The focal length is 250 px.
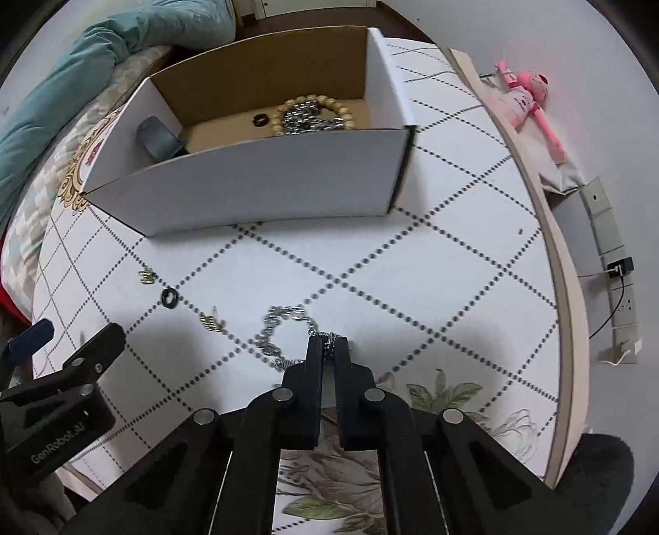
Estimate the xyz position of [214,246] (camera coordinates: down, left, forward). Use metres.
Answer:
(-0.021, 0.072, 0.150)

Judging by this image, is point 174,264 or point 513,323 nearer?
point 513,323

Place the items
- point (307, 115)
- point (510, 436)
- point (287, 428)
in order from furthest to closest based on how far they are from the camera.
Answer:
point (307, 115) > point (510, 436) > point (287, 428)

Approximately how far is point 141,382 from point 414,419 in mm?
172

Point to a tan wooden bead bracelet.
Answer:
[330,108]

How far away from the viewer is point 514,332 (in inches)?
4.87

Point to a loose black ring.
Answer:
[169, 296]

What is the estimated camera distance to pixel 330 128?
6.17 inches

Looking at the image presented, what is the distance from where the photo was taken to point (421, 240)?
141 millimetres

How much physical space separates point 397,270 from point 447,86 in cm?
20.6

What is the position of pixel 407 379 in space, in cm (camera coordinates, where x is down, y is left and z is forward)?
(5.3, -4.3, 12.4)

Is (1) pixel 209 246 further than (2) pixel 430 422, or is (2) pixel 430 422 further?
(1) pixel 209 246

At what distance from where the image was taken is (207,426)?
0.06 metres

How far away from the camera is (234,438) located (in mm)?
63

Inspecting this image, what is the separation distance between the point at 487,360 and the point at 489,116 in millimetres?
214

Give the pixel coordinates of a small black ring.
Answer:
(260, 119)

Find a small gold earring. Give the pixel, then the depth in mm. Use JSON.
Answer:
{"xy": [146, 275], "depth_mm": 150}

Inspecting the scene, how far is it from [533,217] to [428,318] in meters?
0.12

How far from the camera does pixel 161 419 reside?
0.411 feet

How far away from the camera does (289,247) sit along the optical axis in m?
0.15

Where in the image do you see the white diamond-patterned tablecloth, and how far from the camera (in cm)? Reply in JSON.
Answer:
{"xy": [433, 263], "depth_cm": 13.8}

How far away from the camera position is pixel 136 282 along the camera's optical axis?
14.9 cm

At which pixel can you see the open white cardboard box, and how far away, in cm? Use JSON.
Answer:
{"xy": [255, 184], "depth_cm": 11.1}
